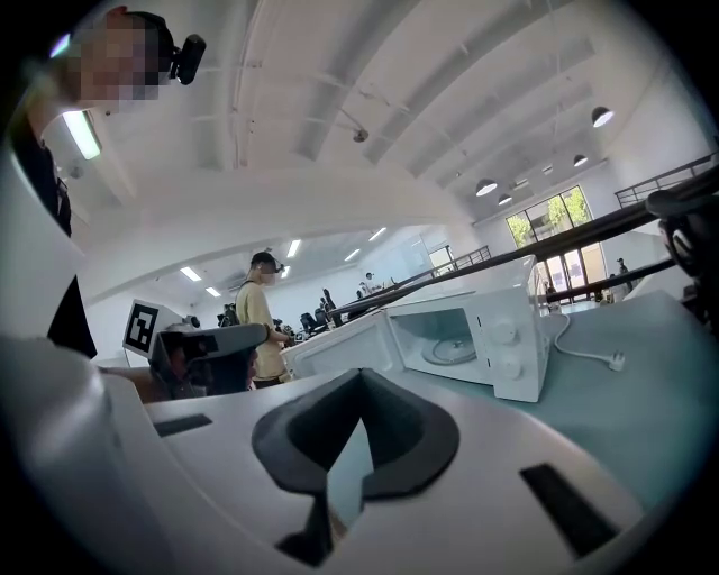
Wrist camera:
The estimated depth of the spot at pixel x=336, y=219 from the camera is 2.62 m.
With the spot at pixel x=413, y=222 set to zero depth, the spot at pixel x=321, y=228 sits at -1.25 m.
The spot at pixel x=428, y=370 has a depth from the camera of 0.48 m.
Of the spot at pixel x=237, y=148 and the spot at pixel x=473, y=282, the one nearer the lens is the spot at pixel x=473, y=282.
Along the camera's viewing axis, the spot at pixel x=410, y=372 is 0.54 m out.
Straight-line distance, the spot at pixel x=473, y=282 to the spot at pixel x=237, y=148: 2.90 m.
